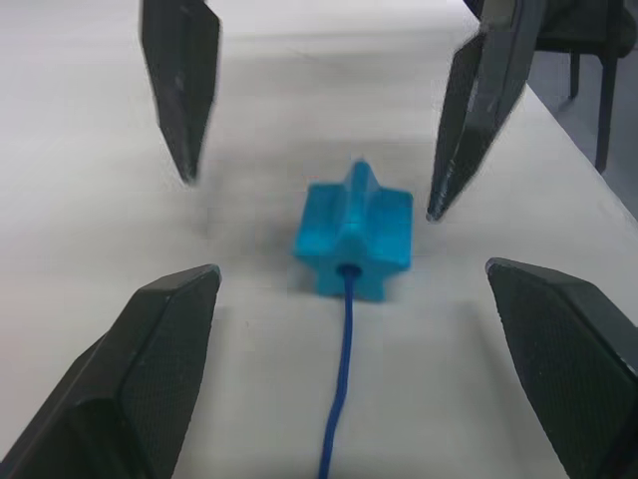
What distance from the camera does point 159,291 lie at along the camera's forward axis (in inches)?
2.88

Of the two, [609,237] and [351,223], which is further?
[609,237]

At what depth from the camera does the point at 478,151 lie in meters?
0.098

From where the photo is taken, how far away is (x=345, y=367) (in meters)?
0.099

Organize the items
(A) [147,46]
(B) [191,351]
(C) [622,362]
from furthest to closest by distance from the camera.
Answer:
(A) [147,46] > (B) [191,351] > (C) [622,362]

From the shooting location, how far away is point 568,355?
2.67 inches

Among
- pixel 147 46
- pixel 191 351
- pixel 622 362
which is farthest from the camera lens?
pixel 147 46

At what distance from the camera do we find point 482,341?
0.102 metres

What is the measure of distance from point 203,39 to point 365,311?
9.0 cm

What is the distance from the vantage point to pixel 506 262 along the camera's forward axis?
92 millimetres

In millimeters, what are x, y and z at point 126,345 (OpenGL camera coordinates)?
(-30, -17, -61)

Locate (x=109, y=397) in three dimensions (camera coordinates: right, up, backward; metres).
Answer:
(-0.029, -0.022, -0.054)

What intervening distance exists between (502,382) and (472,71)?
2.98 inches

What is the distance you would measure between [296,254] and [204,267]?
0.076ft

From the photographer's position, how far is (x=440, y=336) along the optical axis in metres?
0.103

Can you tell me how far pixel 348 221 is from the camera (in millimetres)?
96

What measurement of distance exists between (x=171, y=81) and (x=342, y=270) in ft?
0.222

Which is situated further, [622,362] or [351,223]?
[351,223]

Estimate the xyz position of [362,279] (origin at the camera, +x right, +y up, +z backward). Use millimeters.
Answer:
(12, -11, -106)

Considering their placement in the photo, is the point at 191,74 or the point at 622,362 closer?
the point at 622,362

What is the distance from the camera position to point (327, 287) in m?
0.111
